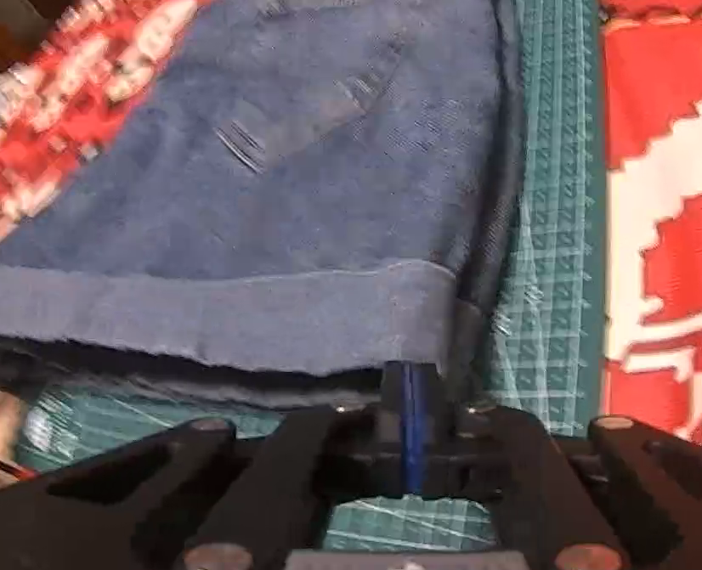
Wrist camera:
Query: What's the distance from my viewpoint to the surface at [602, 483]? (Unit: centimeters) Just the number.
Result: 7.6
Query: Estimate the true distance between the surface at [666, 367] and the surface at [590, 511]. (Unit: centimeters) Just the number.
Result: 11.2
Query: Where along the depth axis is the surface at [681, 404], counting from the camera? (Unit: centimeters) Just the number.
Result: 15.2
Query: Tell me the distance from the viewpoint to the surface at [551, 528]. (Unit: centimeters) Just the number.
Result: 6.2
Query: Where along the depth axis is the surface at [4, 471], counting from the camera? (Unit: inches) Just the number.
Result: 11.7
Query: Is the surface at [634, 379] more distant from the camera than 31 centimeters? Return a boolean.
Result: false
